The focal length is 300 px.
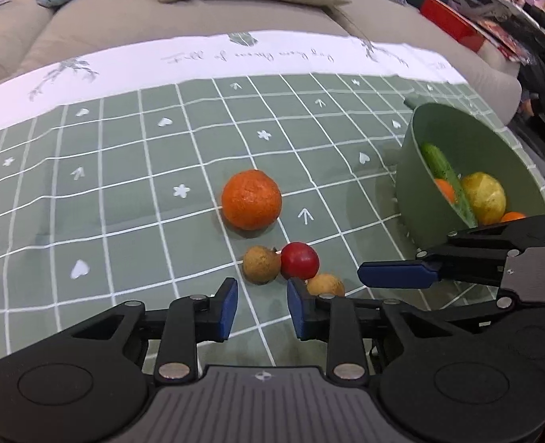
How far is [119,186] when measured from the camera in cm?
23.6

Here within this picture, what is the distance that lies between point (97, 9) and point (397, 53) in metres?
0.677

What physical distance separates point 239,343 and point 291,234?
97 millimetres

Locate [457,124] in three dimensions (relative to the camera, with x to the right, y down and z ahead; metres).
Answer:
(0.215, -0.110, 0.283)

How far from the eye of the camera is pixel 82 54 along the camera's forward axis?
0.358 metres

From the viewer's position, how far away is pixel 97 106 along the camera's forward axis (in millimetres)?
287

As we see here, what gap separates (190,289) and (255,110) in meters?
0.215

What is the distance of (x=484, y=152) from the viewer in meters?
0.287

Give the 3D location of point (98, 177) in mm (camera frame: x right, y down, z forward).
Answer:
(-159, -40, 237)

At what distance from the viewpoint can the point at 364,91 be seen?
15.60 inches

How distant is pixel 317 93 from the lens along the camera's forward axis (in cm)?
36.5

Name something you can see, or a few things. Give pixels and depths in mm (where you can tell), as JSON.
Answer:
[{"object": "beige sofa", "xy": [181, 14], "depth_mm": 451}, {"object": "green checked cloth", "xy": [101, 186], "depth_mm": 233}, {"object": "green bowl", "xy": [421, 138]}, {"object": "small red fruit", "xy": [300, 260], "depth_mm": 209}]

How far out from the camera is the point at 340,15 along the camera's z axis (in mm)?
625

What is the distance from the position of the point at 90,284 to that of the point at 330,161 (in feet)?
0.813

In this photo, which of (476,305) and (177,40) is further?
(177,40)

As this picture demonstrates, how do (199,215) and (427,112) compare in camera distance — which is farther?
(427,112)

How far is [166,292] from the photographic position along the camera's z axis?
0.200 meters

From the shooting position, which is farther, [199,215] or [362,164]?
[362,164]
